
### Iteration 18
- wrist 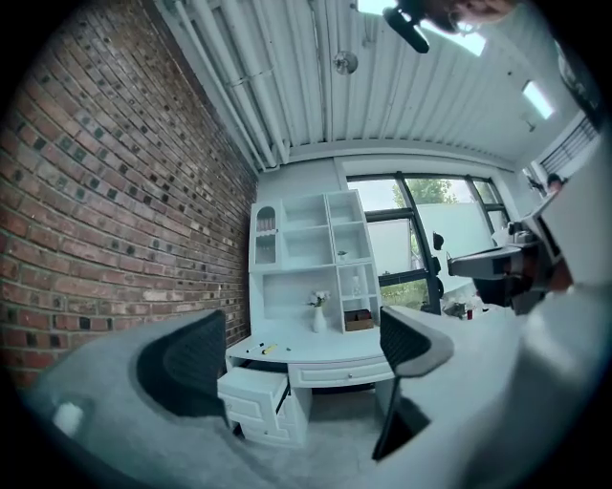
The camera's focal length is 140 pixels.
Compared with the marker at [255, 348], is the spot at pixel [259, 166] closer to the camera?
No

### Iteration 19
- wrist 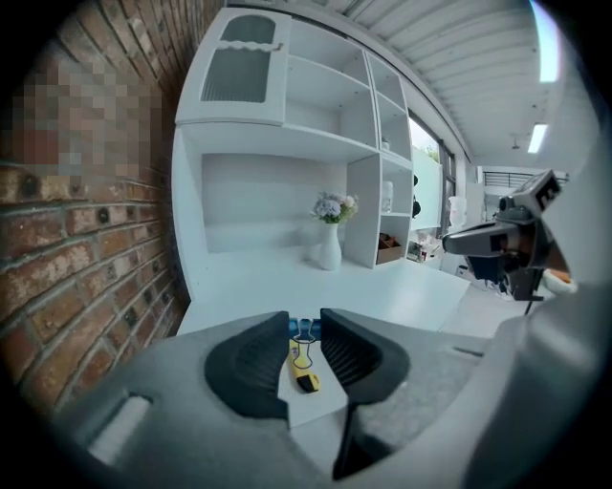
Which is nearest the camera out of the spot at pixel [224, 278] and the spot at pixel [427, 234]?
The spot at pixel [224, 278]
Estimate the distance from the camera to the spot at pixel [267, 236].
2.4ft
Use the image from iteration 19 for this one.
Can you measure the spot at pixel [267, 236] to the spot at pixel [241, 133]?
1.6ft
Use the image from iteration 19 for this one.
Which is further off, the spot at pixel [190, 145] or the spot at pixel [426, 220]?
The spot at pixel [426, 220]

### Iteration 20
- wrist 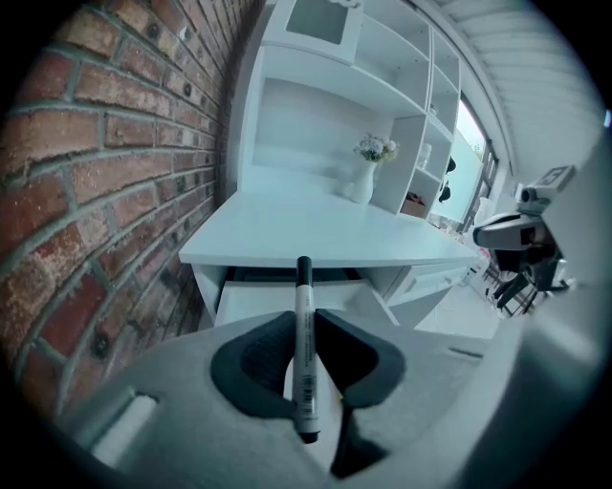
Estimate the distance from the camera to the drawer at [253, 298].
0.9ft
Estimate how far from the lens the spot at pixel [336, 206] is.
1.6ft
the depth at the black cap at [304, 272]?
0.5ft
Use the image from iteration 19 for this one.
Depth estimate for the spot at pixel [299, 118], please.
1.9ft
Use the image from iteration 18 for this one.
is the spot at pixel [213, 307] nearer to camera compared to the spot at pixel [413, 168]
Yes
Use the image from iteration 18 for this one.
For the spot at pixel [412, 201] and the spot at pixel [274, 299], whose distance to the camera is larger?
The spot at pixel [412, 201]
